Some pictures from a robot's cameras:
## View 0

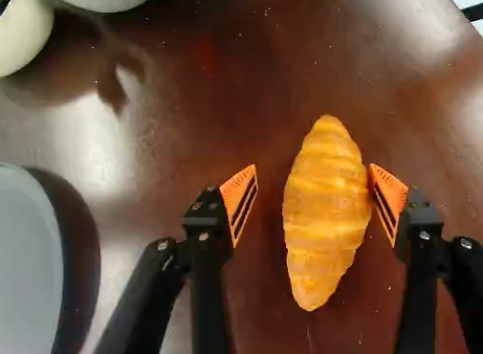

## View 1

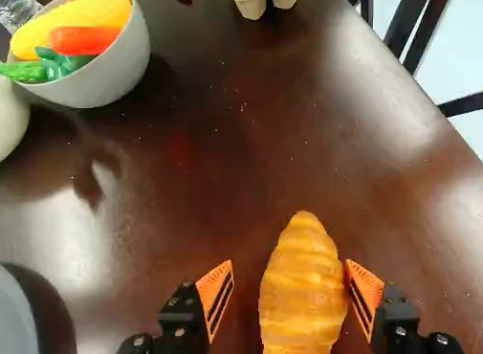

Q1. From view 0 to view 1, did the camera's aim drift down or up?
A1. Up

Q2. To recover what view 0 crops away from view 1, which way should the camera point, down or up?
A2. Up

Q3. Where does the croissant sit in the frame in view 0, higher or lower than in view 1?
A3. Higher

